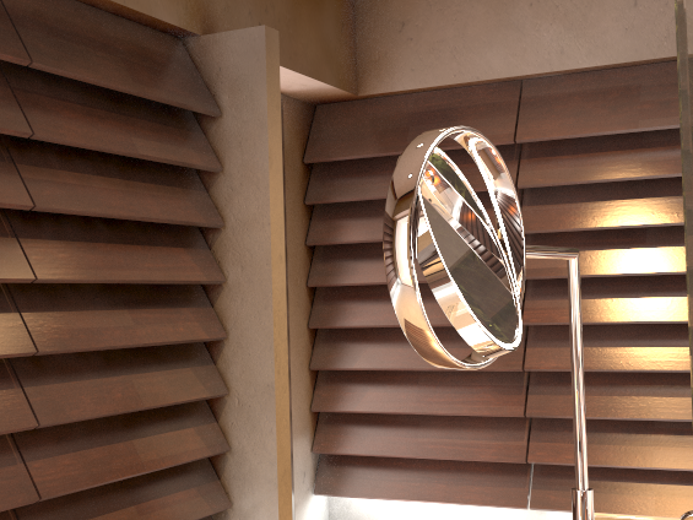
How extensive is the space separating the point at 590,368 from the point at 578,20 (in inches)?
56.3

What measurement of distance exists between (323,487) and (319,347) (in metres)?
0.63

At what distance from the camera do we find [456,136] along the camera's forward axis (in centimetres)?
85

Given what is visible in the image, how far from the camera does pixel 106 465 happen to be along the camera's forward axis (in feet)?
9.99

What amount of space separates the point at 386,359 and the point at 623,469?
3.52 ft

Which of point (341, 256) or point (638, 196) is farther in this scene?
point (341, 256)

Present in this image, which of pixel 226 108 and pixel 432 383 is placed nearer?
pixel 226 108

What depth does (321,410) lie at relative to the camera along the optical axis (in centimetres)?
493

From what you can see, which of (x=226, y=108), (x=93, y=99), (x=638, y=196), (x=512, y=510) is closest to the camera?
(x=93, y=99)

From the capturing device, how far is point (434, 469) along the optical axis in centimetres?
478

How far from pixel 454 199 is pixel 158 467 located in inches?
101

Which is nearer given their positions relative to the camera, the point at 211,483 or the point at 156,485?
the point at 156,485

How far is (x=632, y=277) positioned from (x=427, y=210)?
3874 mm

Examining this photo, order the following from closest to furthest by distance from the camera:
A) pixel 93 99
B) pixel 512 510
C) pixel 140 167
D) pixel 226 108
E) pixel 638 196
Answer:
pixel 93 99, pixel 140 167, pixel 226 108, pixel 638 196, pixel 512 510

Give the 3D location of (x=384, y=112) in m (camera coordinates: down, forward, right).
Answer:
(-0.67, 4.96, 0.17)

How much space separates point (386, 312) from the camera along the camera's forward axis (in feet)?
15.9

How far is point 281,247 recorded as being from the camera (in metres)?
3.68

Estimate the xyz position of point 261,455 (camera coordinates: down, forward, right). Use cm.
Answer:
(65, 360, -28)

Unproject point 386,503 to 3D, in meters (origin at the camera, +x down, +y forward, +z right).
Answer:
(1.11, 4.98, 0.18)

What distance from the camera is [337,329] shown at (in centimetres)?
501

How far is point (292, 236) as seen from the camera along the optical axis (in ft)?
16.0

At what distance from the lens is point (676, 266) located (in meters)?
4.34

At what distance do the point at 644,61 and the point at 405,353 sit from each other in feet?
5.13
